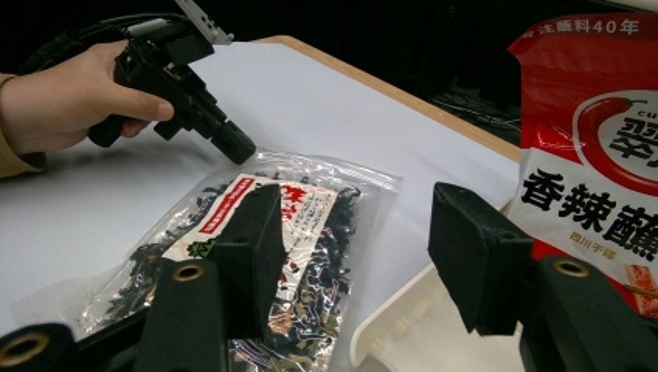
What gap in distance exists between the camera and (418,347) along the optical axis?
0.23m

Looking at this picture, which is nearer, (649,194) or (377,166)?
(649,194)

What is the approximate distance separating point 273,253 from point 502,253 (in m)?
0.05

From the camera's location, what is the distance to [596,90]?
194 mm

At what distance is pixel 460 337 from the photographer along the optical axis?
0.789ft

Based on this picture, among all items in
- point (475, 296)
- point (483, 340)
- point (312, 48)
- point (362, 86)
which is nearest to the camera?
point (475, 296)

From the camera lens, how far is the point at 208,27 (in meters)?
0.29

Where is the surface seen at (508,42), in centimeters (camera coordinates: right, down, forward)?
(99.5, -79.5, 185.5)

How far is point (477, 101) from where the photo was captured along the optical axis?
2.06 meters

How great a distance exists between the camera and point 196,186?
1.084 feet

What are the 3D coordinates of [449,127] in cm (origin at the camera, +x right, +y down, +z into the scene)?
(17.8, -8.6, 49.7)

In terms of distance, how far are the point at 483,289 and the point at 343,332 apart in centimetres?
18.7

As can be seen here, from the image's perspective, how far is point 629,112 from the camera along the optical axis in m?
0.19

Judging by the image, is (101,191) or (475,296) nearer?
(475,296)

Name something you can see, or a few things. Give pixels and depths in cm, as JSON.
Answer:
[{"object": "seaweed bag", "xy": [309, 242], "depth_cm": 26.5}, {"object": "red packet", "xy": [598, 155], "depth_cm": 21.3}]

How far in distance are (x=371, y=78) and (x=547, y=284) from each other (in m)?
0.58

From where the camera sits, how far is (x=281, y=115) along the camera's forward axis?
447 millimetres

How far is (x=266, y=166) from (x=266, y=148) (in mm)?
46
